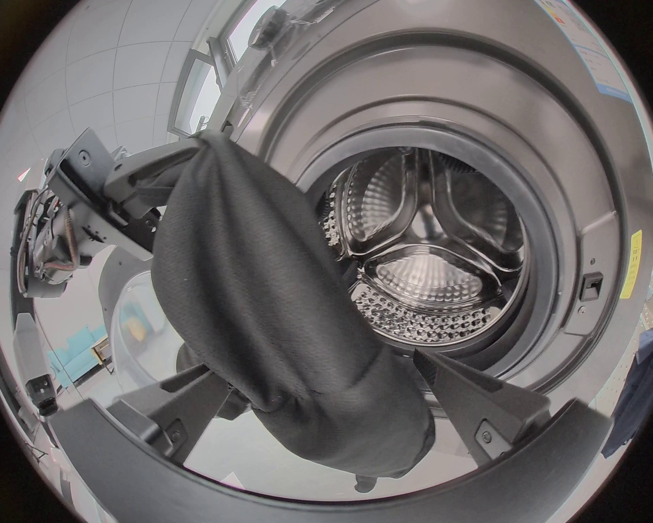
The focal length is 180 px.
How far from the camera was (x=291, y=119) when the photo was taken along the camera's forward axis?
151 millimetres

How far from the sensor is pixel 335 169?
0.516 ft

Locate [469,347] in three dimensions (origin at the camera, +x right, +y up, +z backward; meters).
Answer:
(0.196, -0.119, -0.187)

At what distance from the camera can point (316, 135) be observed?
0.149m

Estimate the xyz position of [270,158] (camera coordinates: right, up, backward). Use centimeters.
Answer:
(-7.0, 12.6, -19.3)

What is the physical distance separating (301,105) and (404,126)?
10.5cm

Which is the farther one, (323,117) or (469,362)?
(469,362)

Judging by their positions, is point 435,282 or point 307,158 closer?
point 307,158

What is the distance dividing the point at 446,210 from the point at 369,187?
0.207 metres

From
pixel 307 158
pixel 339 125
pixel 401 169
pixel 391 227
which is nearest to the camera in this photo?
pixel 339 125

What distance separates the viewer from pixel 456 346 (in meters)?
0.208

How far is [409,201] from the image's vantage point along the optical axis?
0.372 meters

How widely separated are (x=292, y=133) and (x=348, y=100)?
7.2cm

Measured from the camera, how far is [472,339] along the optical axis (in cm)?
19.1

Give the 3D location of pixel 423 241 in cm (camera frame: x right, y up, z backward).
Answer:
(23.6, 4.8, -39.7)

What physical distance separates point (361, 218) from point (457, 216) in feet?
0.828

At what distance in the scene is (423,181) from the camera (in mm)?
336

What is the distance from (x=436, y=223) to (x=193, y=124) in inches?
122.73

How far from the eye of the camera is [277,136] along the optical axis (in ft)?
0.563

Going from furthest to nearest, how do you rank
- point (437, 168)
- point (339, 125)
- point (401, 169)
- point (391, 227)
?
point (391, 227)
point (401, 169)
point (437, 168)
point (339, 125)

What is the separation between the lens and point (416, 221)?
15.12 inches

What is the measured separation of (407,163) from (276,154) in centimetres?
30.8

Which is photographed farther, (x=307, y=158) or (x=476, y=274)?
(x=476, y=274)
